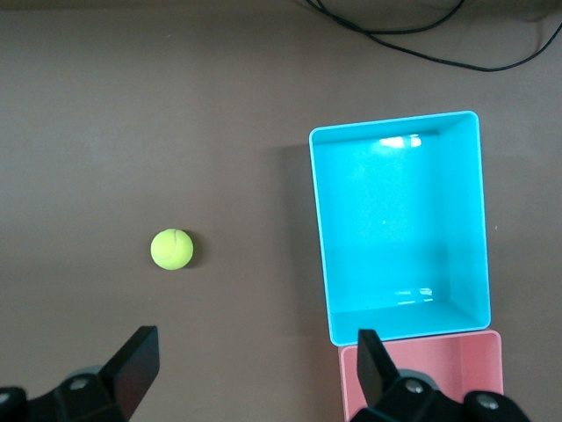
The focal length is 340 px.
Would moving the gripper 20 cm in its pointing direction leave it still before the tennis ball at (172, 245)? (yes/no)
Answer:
yes
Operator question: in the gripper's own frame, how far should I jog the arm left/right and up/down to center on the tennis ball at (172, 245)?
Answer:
The sideways and vertical offset from the gripper's axis to the tennis ball at (172, 245) is 16.2 cm left and 3.7 cm down.
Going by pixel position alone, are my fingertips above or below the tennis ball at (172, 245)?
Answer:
The fingertips appear below the tennis ball at (172, 245) in the picture.
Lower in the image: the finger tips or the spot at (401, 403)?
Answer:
In the image, the spot at (401, 403) appears lower than the finger tips.
